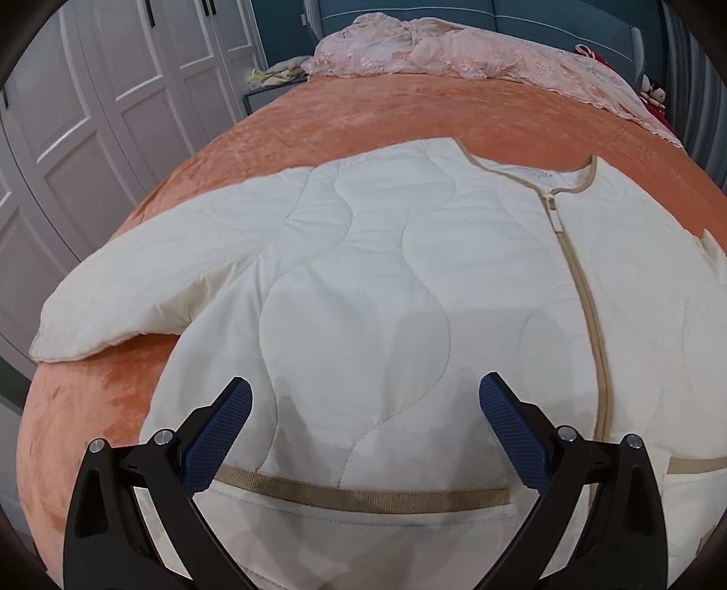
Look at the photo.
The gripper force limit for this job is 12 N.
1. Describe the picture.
A white quilted jacket with tan trim lies spread on an orange bed cover, with two black gripper jaws with blue pads in front of it.
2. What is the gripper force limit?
The gripper force limit is 12 N.
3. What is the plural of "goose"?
The plural of "goose" is "geese".
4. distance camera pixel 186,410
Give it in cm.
Roughly 12.2 cm.
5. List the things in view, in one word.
Jacket, bed, blanket, headboard, wardrobe, curtain, gripper
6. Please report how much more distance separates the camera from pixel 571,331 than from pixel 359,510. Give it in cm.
Close to 3.5 cm.
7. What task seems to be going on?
Handling or folding a garment
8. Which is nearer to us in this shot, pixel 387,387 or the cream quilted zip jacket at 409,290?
Should be pixel 387,387.
